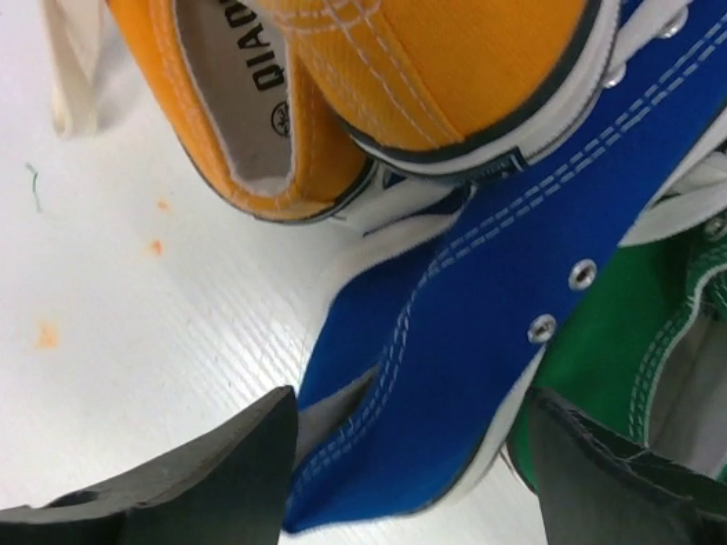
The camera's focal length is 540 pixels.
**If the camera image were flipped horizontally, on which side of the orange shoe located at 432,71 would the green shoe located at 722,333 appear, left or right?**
Left

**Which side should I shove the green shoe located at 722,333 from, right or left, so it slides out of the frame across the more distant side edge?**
Right

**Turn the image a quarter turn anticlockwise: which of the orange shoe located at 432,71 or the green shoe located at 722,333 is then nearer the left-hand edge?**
The orange shoe

